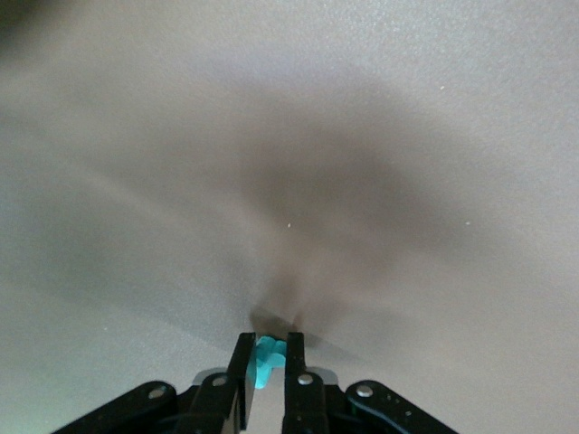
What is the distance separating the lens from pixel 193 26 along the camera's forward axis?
0.366ft

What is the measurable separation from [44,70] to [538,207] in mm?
180

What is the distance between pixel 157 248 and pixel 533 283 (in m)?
0.150

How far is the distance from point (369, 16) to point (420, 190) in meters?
0.059

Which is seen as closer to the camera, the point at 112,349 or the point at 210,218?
the point at 210,218

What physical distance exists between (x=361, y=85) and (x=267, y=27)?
0.114 ft

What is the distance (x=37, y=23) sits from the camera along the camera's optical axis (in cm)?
11.5

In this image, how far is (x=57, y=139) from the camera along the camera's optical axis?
0.132 metres

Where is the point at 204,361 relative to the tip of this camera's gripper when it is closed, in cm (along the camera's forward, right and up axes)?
(0.5, -3.2, -0.6)

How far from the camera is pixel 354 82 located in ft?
0.371

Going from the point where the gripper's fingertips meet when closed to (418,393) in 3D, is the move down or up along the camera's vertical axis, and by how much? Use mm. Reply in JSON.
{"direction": "down", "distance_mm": 19}

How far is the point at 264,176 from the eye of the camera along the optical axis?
12.9 centimetres

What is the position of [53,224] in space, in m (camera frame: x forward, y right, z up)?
(0.147, -0.101, -0.002)

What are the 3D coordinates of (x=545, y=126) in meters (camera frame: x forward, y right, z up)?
(0.112, 0.081, 0.031)

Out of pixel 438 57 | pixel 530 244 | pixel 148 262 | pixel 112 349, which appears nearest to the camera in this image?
pixel 438 57

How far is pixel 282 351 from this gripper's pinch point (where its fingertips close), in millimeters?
13

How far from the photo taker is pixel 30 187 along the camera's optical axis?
14.1 centimetres

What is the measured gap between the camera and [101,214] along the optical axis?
0.143 m

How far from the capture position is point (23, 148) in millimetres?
135

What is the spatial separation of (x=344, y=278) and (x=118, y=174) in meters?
0.098

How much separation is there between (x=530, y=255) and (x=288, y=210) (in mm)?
92

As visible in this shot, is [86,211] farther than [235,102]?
Yes

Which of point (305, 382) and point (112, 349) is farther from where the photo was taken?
point (112, 349)

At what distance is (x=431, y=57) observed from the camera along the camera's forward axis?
108mm

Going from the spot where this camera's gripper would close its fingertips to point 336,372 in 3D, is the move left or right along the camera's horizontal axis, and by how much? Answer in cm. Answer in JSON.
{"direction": "right", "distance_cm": 3.1}

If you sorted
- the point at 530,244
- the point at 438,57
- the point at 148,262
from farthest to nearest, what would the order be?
1. the point at 148,262
2. the point at 530,244
3. the point at 438,57

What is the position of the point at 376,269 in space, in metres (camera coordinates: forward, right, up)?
(0.139, 0.034, -0.019)
